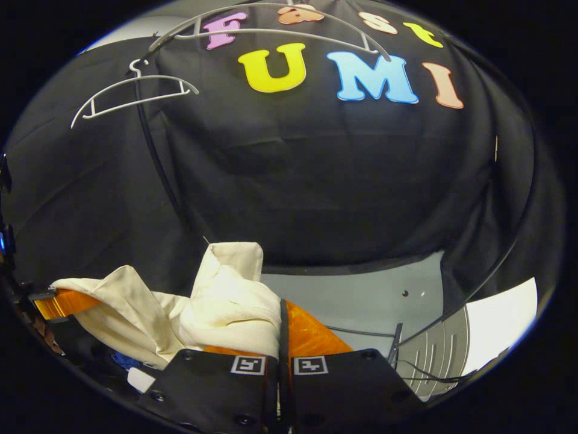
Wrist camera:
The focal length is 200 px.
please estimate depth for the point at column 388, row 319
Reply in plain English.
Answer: The scene depth at the point at column 388, row 319 is 0.873 m.
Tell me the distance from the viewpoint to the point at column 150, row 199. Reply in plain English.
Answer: The point at column 150, row 199 has a depth from the camera of 0.995 m.
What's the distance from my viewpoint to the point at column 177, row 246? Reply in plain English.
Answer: The estimated depth of the point at column 177, row 246 from the camera is 1.268 m.
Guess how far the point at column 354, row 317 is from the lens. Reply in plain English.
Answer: The camera sees the point at column 354, row 317 at a depth of 0.957 m.
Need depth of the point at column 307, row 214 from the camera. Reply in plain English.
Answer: The distance from the camera to the point at column 307, row 214 comes out to 1.077 m.
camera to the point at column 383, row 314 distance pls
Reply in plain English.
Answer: The picture puts the point at column 383, row 314 at a depth of 0.916 m.
